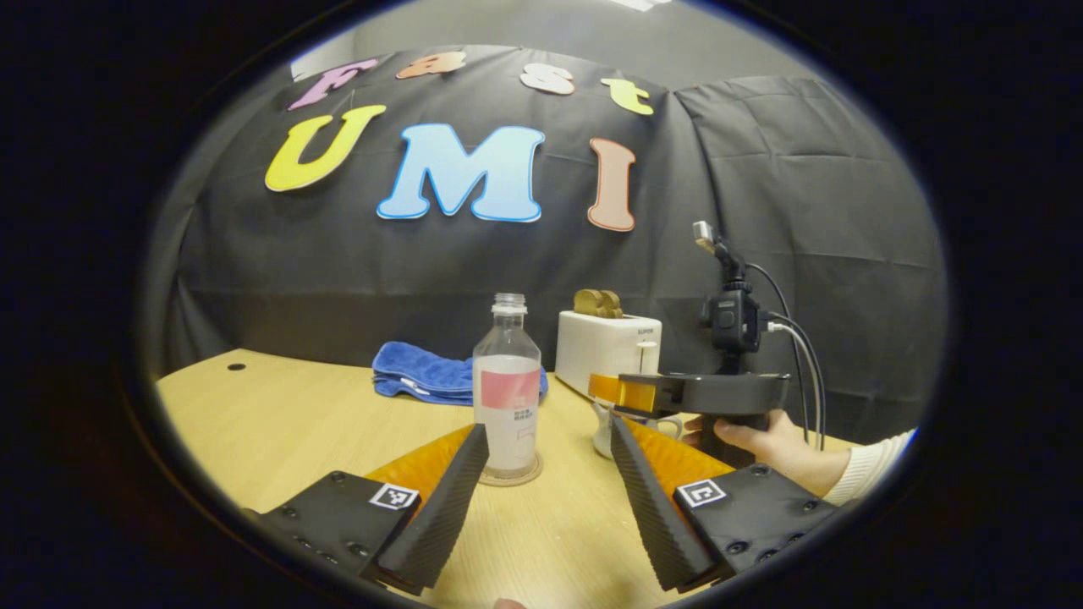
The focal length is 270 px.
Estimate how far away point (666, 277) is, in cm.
68.2
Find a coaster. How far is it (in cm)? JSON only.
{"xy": [491, 480], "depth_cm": 22.5}
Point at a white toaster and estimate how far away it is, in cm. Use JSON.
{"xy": [607, 348], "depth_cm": 45.0}
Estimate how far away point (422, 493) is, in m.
0.07
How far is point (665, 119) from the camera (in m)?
0.67
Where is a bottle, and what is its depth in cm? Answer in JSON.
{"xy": [505, 352], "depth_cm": 22.4}
